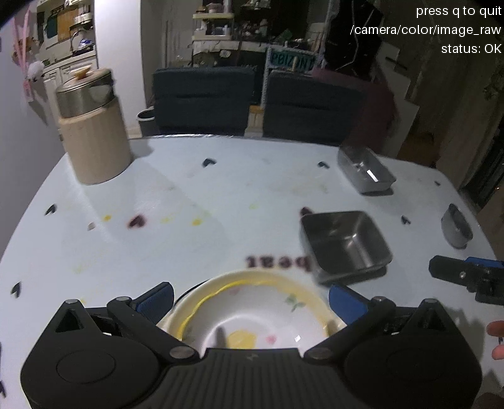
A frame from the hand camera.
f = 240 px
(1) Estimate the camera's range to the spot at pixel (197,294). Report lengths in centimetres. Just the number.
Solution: 22.5
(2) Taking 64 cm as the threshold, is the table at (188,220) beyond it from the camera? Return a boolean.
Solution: False
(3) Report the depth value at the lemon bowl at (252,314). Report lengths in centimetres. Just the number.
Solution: 25.6
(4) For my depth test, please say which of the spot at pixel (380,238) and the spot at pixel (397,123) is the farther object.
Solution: spot at pixel (397,123)
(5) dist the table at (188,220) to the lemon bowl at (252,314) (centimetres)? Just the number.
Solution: 19.1
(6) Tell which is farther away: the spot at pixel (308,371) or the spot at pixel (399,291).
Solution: spot at pixel (399,291)
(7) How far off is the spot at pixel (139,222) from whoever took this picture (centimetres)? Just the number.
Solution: 35.8
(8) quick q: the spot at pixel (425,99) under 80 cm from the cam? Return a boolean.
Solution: False
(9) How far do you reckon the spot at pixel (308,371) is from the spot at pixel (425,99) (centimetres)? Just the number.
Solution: 295.1
